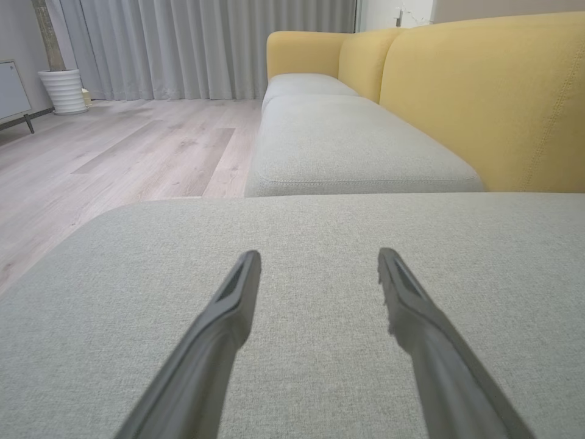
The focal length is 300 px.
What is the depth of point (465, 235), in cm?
37.3
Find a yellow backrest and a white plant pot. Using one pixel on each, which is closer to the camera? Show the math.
Yellow backrest: pixel (538, 92), depth ≈ 59.7 cm
White plant pot: pixel (61, 81), depth ≈ 253.8 cm
Compare the depths: 59.7 < 253.8
Answer: yellow backrest
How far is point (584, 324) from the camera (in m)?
0.258
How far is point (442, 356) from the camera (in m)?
0.066
